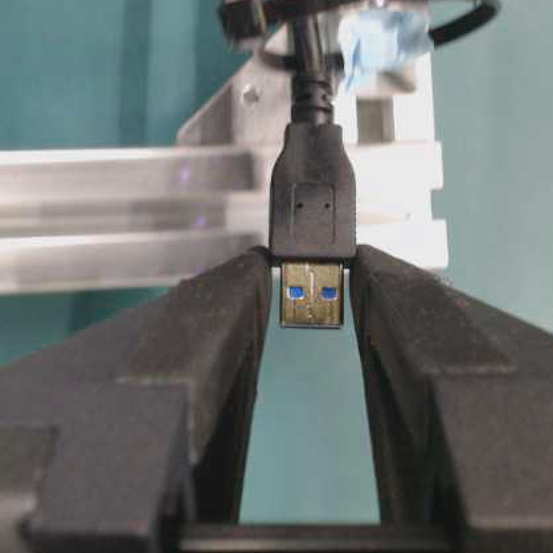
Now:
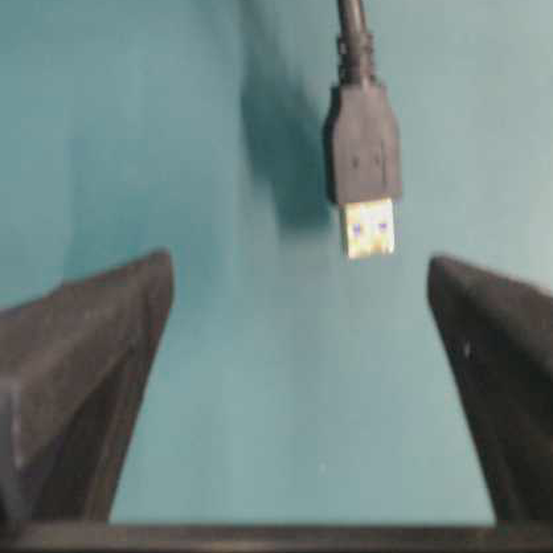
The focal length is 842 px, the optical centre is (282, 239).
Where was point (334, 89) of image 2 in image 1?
moved
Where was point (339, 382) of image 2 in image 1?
out of view
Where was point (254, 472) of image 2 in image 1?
out of view
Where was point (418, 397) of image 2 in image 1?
out of view
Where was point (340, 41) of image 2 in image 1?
moved
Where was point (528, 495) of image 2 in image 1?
on the gripper
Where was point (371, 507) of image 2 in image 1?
out of view
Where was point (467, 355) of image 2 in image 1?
on the gripper
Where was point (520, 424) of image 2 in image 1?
on the gripper
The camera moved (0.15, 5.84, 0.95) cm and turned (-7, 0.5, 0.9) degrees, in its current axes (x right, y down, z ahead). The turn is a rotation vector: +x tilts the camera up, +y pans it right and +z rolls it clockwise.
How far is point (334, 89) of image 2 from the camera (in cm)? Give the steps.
Same point in image 1: it moved, so can't triangulate
Depth by eye ≈ 18.0 cm
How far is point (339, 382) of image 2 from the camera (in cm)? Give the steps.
Same point in image 1: out of view, so can't triangulate
Depth by eye ≈ 21.7 cm
